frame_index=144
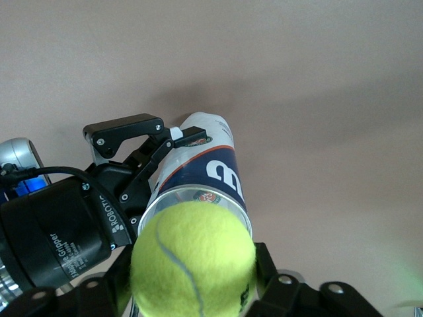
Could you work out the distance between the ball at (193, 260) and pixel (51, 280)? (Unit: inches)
4.3 inches
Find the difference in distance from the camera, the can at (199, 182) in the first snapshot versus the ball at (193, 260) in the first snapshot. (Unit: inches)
1.8 inches
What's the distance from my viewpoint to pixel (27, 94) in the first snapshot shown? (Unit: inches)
14.5 inches
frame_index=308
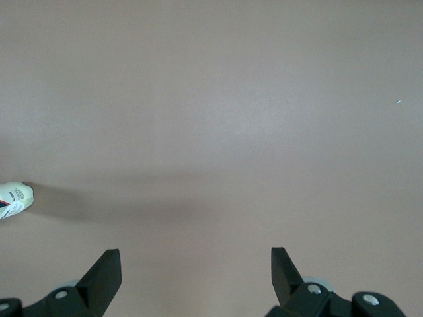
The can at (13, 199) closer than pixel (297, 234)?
Yes
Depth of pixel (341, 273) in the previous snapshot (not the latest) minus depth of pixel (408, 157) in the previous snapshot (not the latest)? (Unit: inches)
4.4 inches
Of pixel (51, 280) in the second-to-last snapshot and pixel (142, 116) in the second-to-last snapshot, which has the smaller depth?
Pixel (51, 280) in the second-to-last snapshot
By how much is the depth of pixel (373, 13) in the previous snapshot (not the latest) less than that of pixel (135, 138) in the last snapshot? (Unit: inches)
11.9 inches
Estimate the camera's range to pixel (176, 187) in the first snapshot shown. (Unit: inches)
6.2 inches
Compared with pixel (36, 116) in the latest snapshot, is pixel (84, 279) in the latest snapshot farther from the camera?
No
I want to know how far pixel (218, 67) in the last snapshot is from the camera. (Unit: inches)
23.3 inches
